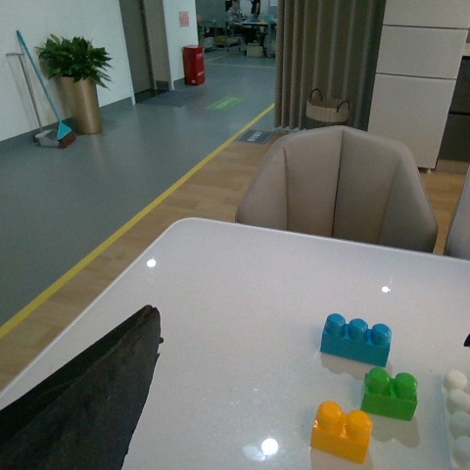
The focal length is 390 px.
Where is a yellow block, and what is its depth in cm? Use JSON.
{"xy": [342, 432], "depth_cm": 42.1}
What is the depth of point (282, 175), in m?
0.947
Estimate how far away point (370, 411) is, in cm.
48.5
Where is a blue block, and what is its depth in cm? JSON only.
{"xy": [355, 339], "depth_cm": 54.2}
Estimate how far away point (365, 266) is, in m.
0.782
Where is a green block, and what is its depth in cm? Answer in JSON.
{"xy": [391, 395], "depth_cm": 46.6}
